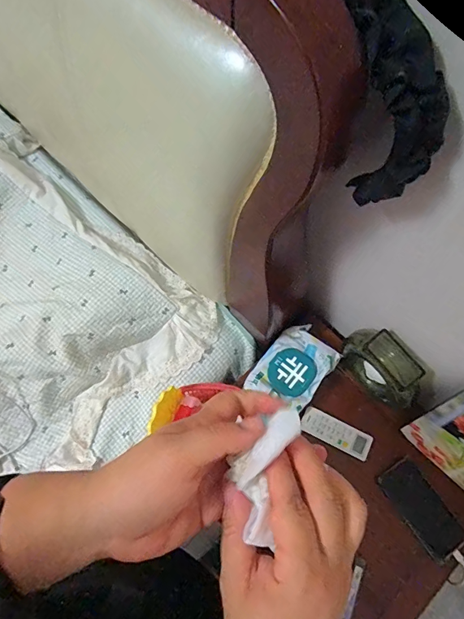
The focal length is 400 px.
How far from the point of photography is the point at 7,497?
9.49 inches

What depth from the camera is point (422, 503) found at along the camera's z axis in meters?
0.714

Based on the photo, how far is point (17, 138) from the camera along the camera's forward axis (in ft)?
3.247

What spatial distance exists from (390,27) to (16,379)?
79.3cm

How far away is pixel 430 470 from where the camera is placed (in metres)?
0.730

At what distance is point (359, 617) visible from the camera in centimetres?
66.0

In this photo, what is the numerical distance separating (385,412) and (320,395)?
0.130 meters

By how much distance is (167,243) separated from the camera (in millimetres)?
855

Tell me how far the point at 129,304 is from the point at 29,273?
244 millimetres

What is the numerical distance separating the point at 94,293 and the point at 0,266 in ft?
0.828

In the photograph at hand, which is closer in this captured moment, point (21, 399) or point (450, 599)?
point (21, 399)

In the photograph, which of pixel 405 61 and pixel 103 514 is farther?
pixel 405 61

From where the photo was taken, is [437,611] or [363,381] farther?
[437,611]

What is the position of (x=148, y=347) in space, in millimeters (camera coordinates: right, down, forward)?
(-168, 78, 821)

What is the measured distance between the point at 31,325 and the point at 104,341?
0.458ft

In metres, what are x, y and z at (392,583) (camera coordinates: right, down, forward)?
(0.281, 0.479, 0.673)

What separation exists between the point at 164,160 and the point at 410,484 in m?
0.752

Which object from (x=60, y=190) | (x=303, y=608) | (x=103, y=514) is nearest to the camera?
(x=303, y=608)

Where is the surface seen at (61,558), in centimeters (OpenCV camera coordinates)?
(-9.8, 14.4, 23.2)

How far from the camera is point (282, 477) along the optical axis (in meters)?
0.235

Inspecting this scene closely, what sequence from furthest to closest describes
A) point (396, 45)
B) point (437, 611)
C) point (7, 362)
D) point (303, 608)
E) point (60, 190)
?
1. point (437, 611)
2. point (60, 190)
3. point (7, 362)
4. point (396, 45)
5. point (303, 608)

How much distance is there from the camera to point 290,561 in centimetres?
21.1

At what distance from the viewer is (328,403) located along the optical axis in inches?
31.25
